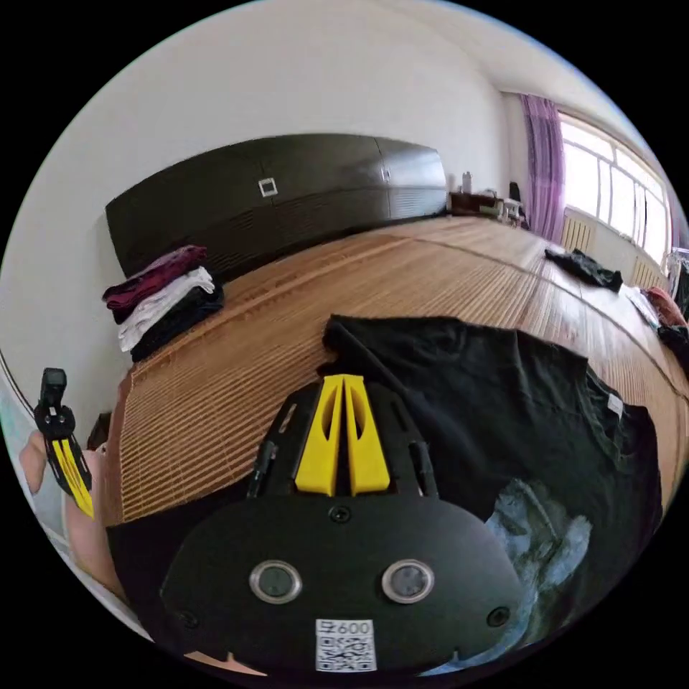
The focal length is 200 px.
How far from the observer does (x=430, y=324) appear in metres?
0.361

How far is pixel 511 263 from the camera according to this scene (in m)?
0.528

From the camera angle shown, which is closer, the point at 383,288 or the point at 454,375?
the point at 454,375

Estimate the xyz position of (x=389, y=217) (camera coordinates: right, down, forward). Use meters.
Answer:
(0.347, -1.015, 1.292)

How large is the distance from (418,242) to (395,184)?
958 millimetres

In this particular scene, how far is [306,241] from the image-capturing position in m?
1.082

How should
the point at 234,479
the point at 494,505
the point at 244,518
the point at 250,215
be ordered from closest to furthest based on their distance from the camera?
the point at 244,518 → the point at 494,505 → the point at 234,479 → the point at 250,215

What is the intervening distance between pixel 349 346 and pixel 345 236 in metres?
1.138

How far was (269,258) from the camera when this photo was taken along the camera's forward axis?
40.21 inches

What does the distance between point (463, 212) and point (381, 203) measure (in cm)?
96.2

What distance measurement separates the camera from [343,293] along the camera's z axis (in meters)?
0.509

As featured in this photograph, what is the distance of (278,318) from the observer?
1.564 ft

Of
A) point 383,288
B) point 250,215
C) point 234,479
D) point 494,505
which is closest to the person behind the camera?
point 494,505

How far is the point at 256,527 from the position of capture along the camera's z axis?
0.127 feet

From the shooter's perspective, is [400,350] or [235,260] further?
[235,260]

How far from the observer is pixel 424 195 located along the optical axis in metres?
1.366

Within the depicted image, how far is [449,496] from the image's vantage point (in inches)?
6.72

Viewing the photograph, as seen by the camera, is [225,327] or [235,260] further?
[235,260]

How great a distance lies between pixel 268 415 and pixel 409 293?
1.320ft

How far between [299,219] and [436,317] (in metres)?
1.040

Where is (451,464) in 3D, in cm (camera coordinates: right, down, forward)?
(12.5, 12.8, 19.5)

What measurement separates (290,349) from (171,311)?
457mm

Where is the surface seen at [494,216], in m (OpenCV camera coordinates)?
(1.406, -1.278, 1.303)
